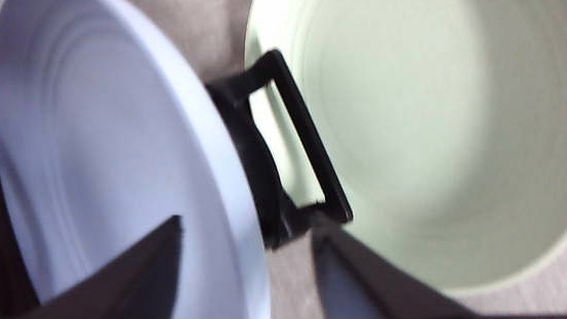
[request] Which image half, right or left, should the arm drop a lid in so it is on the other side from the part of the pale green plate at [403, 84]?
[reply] left
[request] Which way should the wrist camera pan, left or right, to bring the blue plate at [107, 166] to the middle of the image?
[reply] left
